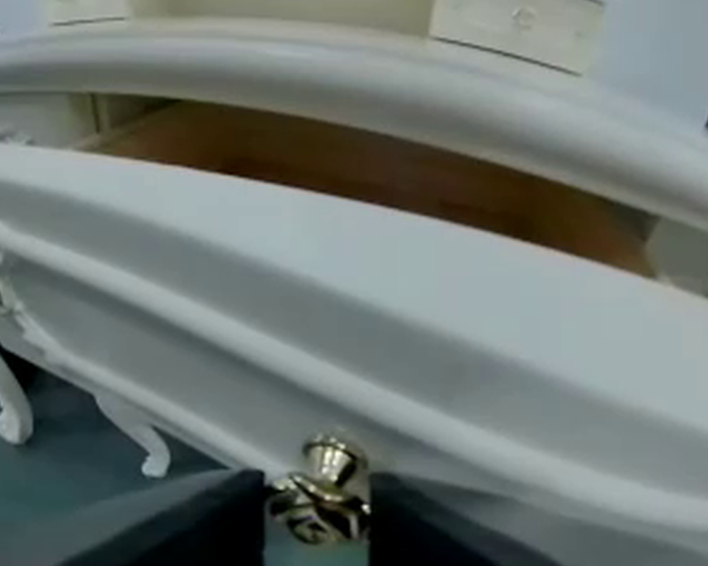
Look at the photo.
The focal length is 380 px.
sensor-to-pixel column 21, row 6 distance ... 482 millimetres
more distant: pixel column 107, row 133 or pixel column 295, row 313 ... pixel column 107, row 133
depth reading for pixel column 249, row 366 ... 94 millimetres
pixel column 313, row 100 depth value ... 134 millimetres
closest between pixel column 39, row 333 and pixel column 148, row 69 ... pixel column 39, row 333
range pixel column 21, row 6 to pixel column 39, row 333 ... 845 millimetres
